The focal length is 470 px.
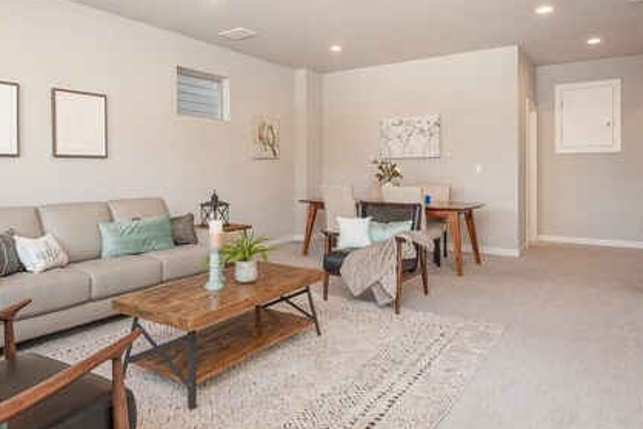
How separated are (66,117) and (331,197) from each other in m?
3.00

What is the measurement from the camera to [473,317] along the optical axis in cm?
366

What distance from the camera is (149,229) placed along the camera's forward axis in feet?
12.8

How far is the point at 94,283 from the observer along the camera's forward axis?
3.15 m

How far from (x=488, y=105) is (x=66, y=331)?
528 centimetres

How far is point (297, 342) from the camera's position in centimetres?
306

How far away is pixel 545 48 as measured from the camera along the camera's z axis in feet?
19.3

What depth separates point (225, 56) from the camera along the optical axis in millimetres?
5595

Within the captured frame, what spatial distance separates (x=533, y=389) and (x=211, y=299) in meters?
1.70

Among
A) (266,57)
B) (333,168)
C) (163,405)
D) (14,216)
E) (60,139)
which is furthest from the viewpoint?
(333,168)

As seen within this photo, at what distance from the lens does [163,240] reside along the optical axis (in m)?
3.96

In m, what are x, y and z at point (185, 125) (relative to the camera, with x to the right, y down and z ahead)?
(-1.54, -1.01, 5.13)

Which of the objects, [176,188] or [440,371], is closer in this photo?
[440,371]

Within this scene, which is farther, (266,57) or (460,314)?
(266,57)

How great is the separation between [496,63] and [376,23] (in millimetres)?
1991

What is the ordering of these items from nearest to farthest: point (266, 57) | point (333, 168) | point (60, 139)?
1. point (60, 139)
2. point (266, 57)
3. point (333, 168)

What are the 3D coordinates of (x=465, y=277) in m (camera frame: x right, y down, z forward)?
(1.44, 0.62, 4.93)

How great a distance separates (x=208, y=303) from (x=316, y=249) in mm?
3981

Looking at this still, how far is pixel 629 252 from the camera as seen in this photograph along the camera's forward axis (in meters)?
6.26

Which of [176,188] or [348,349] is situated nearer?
[348,349]

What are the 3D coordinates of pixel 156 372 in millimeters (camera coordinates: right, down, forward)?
(-828, 779, 2367)

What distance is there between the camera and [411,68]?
6528mm

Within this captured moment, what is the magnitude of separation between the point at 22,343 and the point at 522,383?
2983 millimetres
